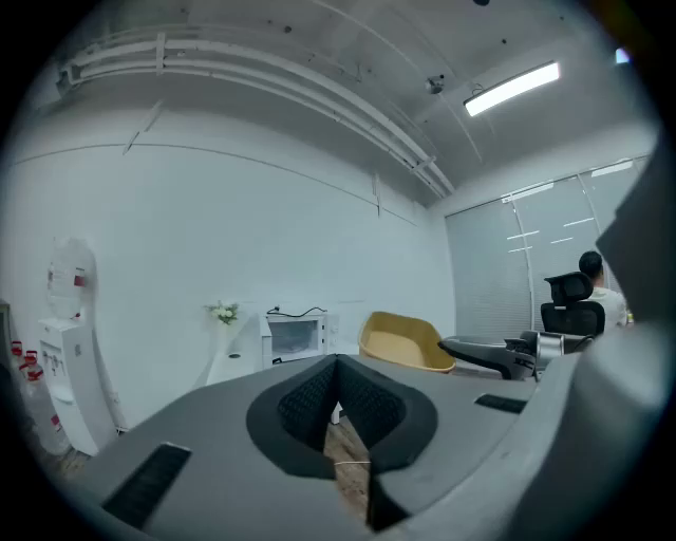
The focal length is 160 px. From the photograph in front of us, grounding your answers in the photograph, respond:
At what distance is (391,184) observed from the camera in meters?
2.222

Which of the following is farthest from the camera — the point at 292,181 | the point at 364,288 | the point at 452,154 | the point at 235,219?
the point at 452,154

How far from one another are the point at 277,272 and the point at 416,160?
2301mm

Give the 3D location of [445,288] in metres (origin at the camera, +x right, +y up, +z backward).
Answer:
(1.805, -0.322, -2.413)

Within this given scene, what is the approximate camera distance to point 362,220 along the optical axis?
1728 millimetres

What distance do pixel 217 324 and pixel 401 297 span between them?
1.883 metres

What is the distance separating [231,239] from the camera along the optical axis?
1001 mm

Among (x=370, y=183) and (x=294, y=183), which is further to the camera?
(x=370, y=183)

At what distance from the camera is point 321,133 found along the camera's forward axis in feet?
5.338

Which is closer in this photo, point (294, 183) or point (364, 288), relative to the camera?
point (294, 183)

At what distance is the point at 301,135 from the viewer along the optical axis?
145.8cm

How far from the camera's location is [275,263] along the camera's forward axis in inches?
45.37

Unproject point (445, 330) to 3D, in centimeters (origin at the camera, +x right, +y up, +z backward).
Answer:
(184.5, -104.8, -237.9)

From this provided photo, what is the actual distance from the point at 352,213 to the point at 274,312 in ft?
4.064

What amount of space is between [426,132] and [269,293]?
3.415m

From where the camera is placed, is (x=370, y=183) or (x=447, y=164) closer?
(x=370, y=183)

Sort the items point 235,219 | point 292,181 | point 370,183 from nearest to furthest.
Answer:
point 235,219 → point 292,181 → point 370,183

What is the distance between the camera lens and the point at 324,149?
5.266 feet

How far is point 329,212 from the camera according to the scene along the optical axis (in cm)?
149.1

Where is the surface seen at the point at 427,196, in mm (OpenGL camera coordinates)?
(1759, 1481, -2778)

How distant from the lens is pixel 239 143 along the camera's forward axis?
3.504 ft

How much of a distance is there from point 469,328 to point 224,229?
10.814ft

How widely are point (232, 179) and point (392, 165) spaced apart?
2.478 metres
